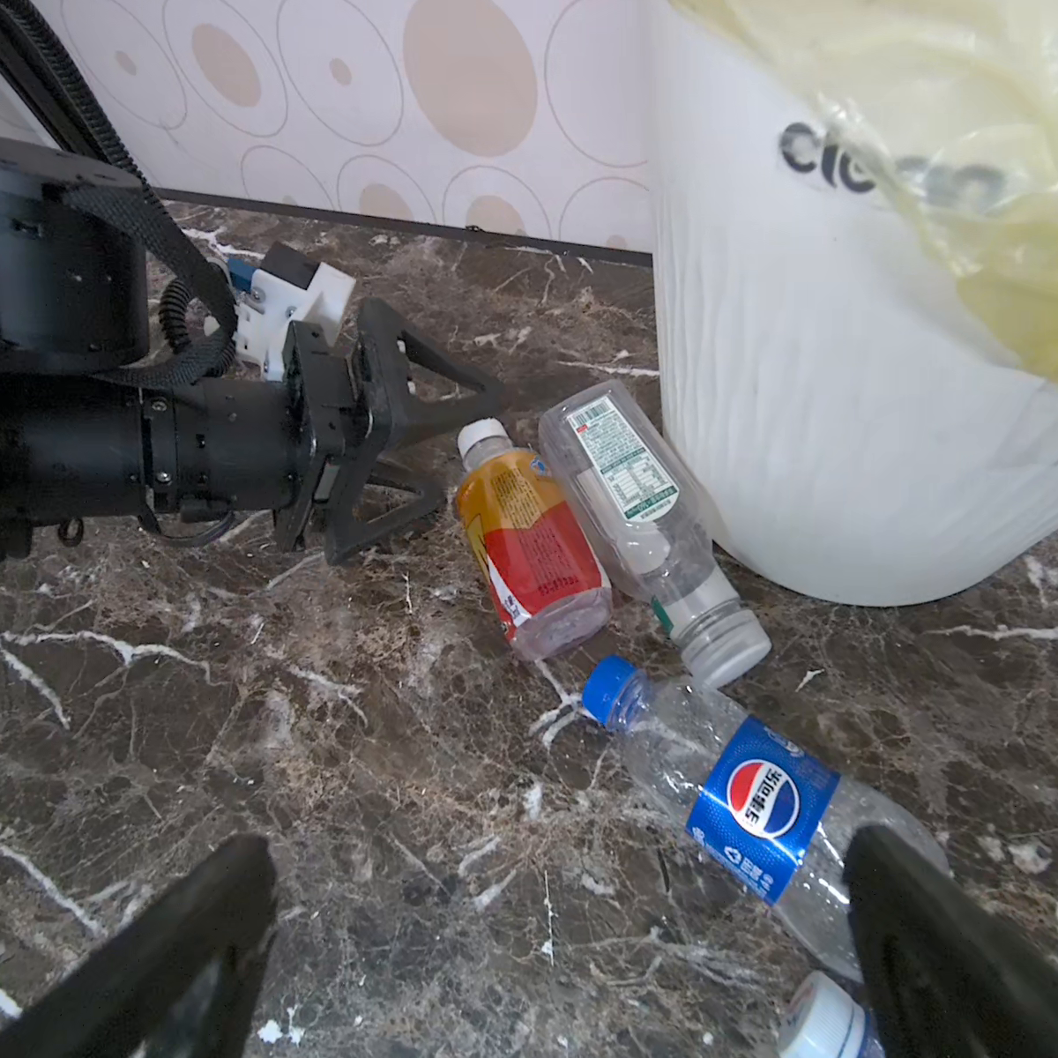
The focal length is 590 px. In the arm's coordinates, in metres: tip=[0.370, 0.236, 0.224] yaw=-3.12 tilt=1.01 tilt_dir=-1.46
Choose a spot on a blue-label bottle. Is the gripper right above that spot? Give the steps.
Blue-label bottle: pixel (751, 805)
Where the gripper would land: (618, 885)
Gap right in the picture ≈ 0.056 m
Gap up in the picture ≈ 0.024 m
Picture right, in the arm's axes = (cos(yaw), sin(yaw)) = (cos(-3.12), sin(-3.12)) = (-1.000, -0.022)
Picture up, in the arm's axes = (-sin(yaw), cos(yaw)) = (0.022, -1.000)
Move = gap right × picture right + gap up × picture up = 0.056 × (-1.000, -0.022) + 0.024 × (0.022, -1.000) = (-0.055, -0.025) m
Target = tip + move = (0.370, 0.236) + (-0.055, -0.025) = (0.315, 0.211) m
Length of the move = √((-0.055)² + (-0.025)²) = 0.060 m
Lined up (within 0.02 m)? 0.060 ≥ 0.02, so no
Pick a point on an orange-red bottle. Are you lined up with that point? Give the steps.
Orange-red bottle: pixel (530, 550)
Where the gripper would land: (618, 885)
Gap right in the picture ≈ -0.033 m
Gap up in the picture ≈ 0.134 m
Picture right, in the arm's axes = (cos(yaw), sin(yaw)) = (cos(-3.12), sin(-3.12)) = (-1.000, -0.022)
Picture up, in the arm's axes = (-sin(yaw), cos(yaw)) = (0.022, -1.000)
Move = gap right × picture right + gap up × picture up = -0.033 × (-1.000, -0.022) + 0.134 × (0.022, -1.000) = (0.036, -0.133) m
Target = tip + move = (0.370, 0.236) + (0.036, -0.133) = (0.406, 0.103) m
Length of the move = √(0.036² + (-0.133)²) = 0.138 m
Lined up (within 0.02 m)? 0.138 ≥ 0.02, so no
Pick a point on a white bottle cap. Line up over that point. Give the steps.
White bottle cap: pixel (823, 1022)
Where the gripper would land: (618, 885)
Gap right in the picture ≈ 0.072 m
Gap up in the picture ≈ -0.042 m
Picture right, in the arm's axes = (cos(yaw), sin(yaw)) = (cos(-3.12), sin(-3.12)) = (-1.000, -0.022)
Picture up, in the arm's axes = (-sin(yaw), cos(yaw)) = (0.022, -1.000)
Move = gap right × picture right + gap up × picture up = 0.072 × (-1.000, -0.022) + (-0.042) × (0.022, -1.000) = (-0.073, 0.040) m
Target = tip + move = (0.370, 0.236) + (-0.073, 0.040) = (0.297, 0.276) m
Length of the move = √((-0.073)² + 0.040²) = 0.083 m
Already lined up (within 0.02 m)? 0.083 ≥ 0.02, so no
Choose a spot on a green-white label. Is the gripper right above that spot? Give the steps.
Green-white label: pixel (629, 493)
Where the gripper would land: (618, 885)
Gap right in the picture ≈ 0.017 m
Gap up in the picture ≈ 0.160 m
Picture right, in the arm's axes = (cos(yaw), sin(yaw)) = (cos(-3.12), sin(-3.12)) = (-1.000, -0.022)
Picture up, in the arm's axes = (-sin(yaw), cos(yaw)) = (0.022, -1.000)
Move = gap right × picture right + gap up × picture up = 0.017 × (-1.000, -0.022) + 0.160 × (0.022, -1.000) = (-0.013, -0.160) m
Target = tip + move = (0.370, 0.236) + (-0.013, -0.160) = (0.357, 0.076) m
Length of the move = √((-0.013)² + (-0.160)²) = 0.161 m
Lined up (within 0.02 m)? 0.161 ≥ 0.02, so no
